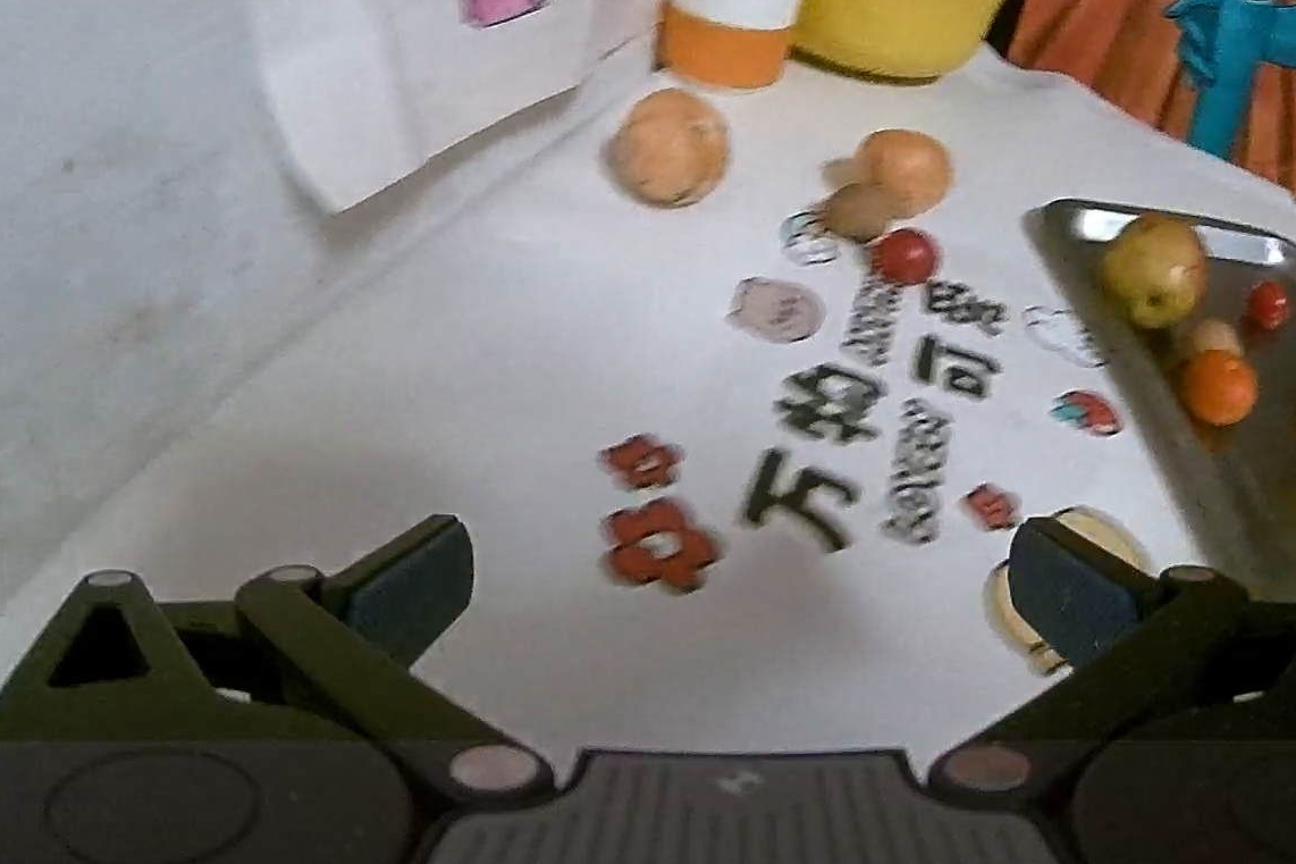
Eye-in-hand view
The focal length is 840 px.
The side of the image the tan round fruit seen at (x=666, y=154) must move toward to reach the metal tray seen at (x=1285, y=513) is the right.
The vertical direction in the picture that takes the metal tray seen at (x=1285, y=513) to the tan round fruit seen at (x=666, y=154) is up.
